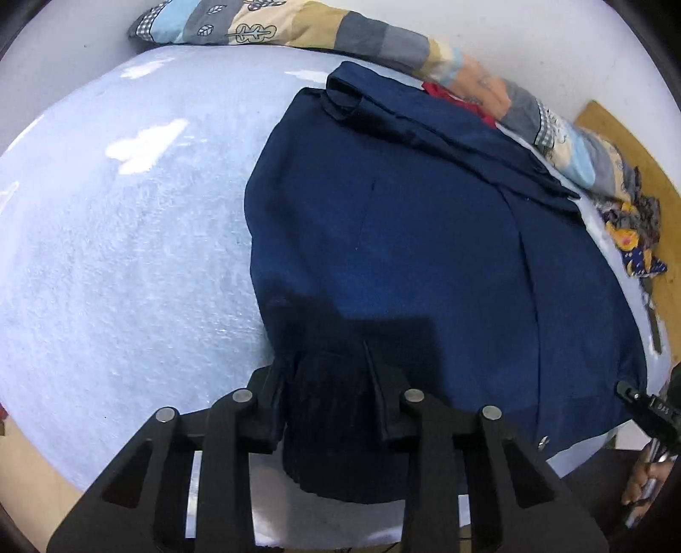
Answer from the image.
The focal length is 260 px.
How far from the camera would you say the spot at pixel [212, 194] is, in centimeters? 19.0 cm
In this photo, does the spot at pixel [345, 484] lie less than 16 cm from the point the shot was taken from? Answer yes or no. yes
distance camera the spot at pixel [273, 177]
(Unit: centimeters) 17.3 cm
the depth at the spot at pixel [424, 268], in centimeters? 16.2 cm
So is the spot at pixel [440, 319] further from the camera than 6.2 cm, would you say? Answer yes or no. yes
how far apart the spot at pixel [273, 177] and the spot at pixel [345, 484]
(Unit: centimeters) 19.0 cm
